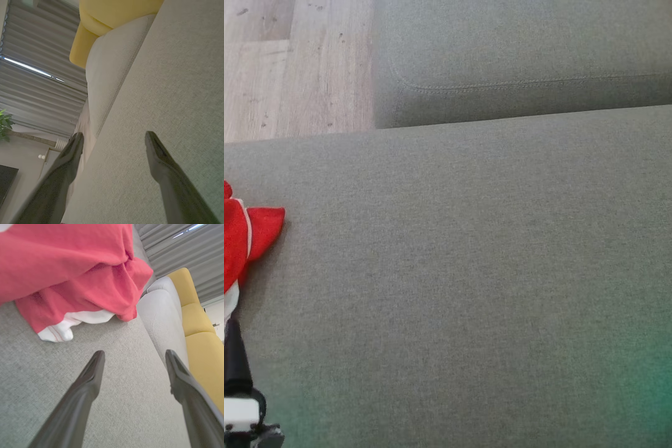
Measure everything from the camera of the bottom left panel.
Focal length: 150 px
What is the depth value of the white hem at pixel (60, 333)?
A) 14.7 centimeters
B) 23.1 centimeters
A
What is the depth value of pixel (222, 369)?
A) 174.7 centimeters
B) 51.3 centimeters
C) 94.6 centimeters
C
What is the depth value of pixel (210, 261)?
A) 201.1 centimeters
B) 289.7 centimeters
B
What is the depth value of pixel (83, 289)?
A) 43.0 centimeters
B) 15.0 centimeters
C) 25.4 centimeters
B
What is the depth value of pixel (121, 279)?
A) 52.2 centimeters
B) 36.4 centimeters
C) 17.8 centimeters
D) 25.4 centimeters
C
